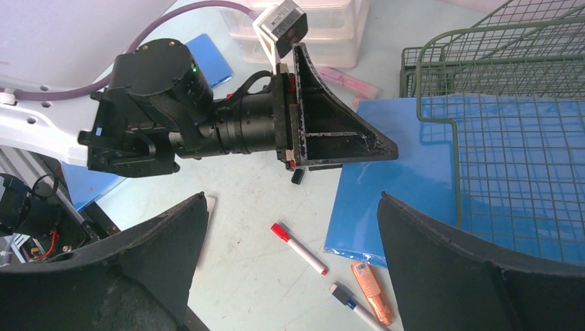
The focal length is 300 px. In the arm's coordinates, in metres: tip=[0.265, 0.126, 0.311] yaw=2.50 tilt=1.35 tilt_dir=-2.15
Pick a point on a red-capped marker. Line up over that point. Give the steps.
Red-capped marker: pixel (321, 269)
Going straight down, the gripper lands at: (324, 244)
Offset right in the image ≈ -0.027 m
Offset up in the image ≈ 0.000 m
Image right, in the arm's axes = (cos(yaw), sin(yaw)) = (cos(2.50), sin(2.50)) = (-0.801, 0.598)
Image up, in the arm's axes = (-sin(yaw), cos(yaw)) = (-0.598, -0.801)
Move = offset right · image right + offset up · image up = -0.027 · (-0.801, 0.598) + 0.000 · (-0.598, -0.801) = (0.022, -0.016) m
Target = tip + move = (0.265, 0.126) + (0.022, -0.016) = (0.287, 0.110) m
Distance to move = √(0.022² + (-0.016)²) = 0.027 m
Already lined up (within 0.02 m)? 0.027 ≥ 0.02, so no
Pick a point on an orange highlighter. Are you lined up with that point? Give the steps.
Orange highlighter: pixel (364, 275)
Going straight down, the gripper lands at: (324, 244)
Offset right in the image ≈ 0.030 m
Offset up in the image ≈ -0.010 m
Image right, in the arm's axes = (cos(yaw), sin(yaw)) = (cos(2.50), sin(2.50)) = (-0.801, 0.598)
Image up, in the arm's axes = (-sin(yaw), cos(yaw)) = (-0.598, -0.801)
Move = offset right · image right + offset up · image up = 0.030 · (-0.801, 0.598) + (-0.010) · (-0.598, -0.801) = (-0.018, 0.026) m
Target = tip + move = (0.265, 0.126) + (-0.018, 0.026) = (0.247, 0.152) m
Distance to move = √((-0.018)² + 0.026²) = 0.032 m
Lined up (within 0.02 m)? 0.032 ≥ 0.02, so no
